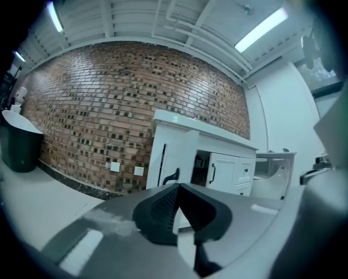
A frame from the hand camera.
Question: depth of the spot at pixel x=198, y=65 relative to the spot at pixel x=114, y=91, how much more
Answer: The spot at pixel x=198, y=65 is farther by 38.4 cm.

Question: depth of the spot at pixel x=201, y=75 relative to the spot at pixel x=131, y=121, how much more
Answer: The spot at pixel x=201, y=75 is farther by 32.7 cm.

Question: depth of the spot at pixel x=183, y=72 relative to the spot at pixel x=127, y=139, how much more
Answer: The spot at pixel x=183, y=72 is farther by 26.5 cm.

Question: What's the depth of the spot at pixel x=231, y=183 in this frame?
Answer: Somewhere near 50.9 cm.

